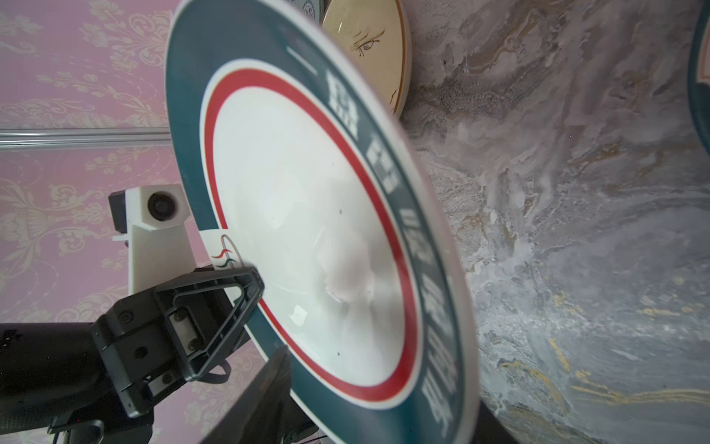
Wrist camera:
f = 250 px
Operator: As the gripper's camera sees it, which way, up or down, to aim at the navy-and-red-rimmed plate at (311, 196)?
Robot: up
Operator: Left or right of the claw is the navy-and-red-rimmed plate at (311, 196)?
Robot: left
